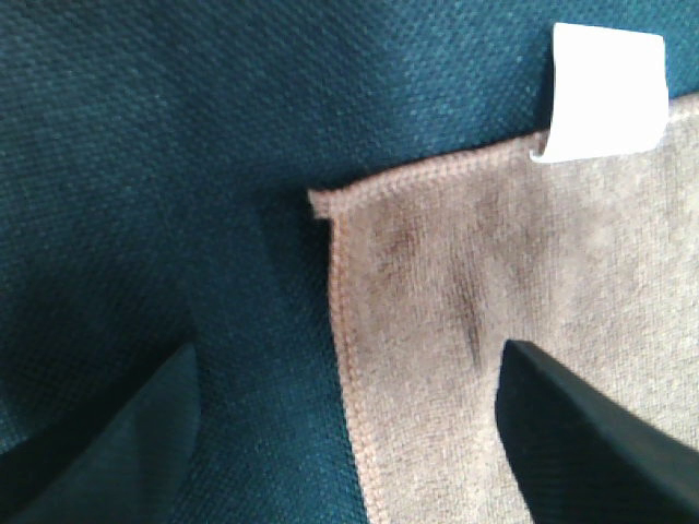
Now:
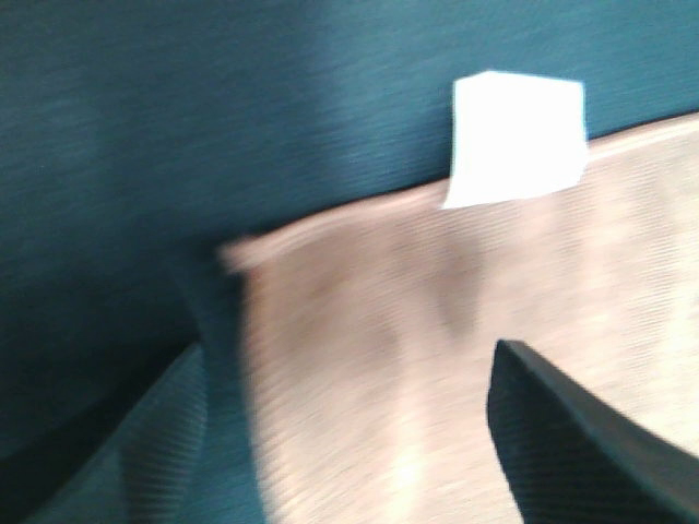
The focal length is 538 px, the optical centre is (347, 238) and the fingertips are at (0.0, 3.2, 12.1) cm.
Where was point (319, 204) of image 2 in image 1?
[408, 156]
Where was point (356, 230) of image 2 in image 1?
[443, 184]
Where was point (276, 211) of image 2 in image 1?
[364, 161]
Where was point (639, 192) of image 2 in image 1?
out of view
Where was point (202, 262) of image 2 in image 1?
[290, 208]
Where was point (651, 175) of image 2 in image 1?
out of view
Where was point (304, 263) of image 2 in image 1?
[387, 215]
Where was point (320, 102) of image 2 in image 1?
[412, 51]
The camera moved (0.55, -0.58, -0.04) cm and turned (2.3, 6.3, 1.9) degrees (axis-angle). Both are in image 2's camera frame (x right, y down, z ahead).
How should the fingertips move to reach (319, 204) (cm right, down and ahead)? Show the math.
In image 1: (408, 156)
Lens distortion: small
Without the rotation = (408, 156) rotated by (-2.3, -6.3, -1.9) degrees = (346, 177)
Disparity in x = 346 - 319 = 27 px
Pixels from centre = 346 - 347 = -1 px
Depth = (focal length * move right - pixels from centre * move ahead) / disparity = (538 * 0.55 - (-1) * (-0.04)) / 27 = (295.9 - 0.04) / 27 = 295.86 / 27 = 11.0 cm
Right of the camera = (x - centre x) * depth / focal length = (319 - 347) * 11.0 / 538 = -0.6 cm
Down from the camera = (y - centre y) * depth / focal length = (204 - 238) * 11.0 / 538 = -0.7 cm
Offset = (right, down, depth) - fingertips = (-0.6, -0.7, 11.0) - (0.0, 3.2, 12.1) = (-0.6, -3.9, -1.1) cm
Is that point where the fingertips would close? no
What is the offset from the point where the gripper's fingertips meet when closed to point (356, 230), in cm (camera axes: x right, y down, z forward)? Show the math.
In image 1: (443, 184)
Lens distortion: small
Without the rotation = (443, 184) rotated by (-2.3, -6.3, -1.9) degrees = (381, 204)
Disparity in y = 204 - 230 = -26 px
Pixels from centre = 204 - 238 = -34 px
Depth = (focal length * move down - pixels from centre * move ahead) / disparity = (538 * (-0.58) - (-34) * (-0.04)) / (-26) = (-312.04 - 1.36) / (-26) = -313.4 / (-26) = 12.1 cm
Right of the camera = (x - centre x) * depth / focal length = (356 - 347) * 12.1 / 538 = 0.2 cm
Down from the camera = (y - centre y) * depth / focal length = (230 - 238) * 12.1 / 538 = -0.2 cm
Offset = (right, down, depth) - fingertips = (0.2, -0.2, 12.1) - (0.0, 3.2, 12.1) = (0.2, -3.4, 0.0) cm
Is that point where the fingertips would close? no
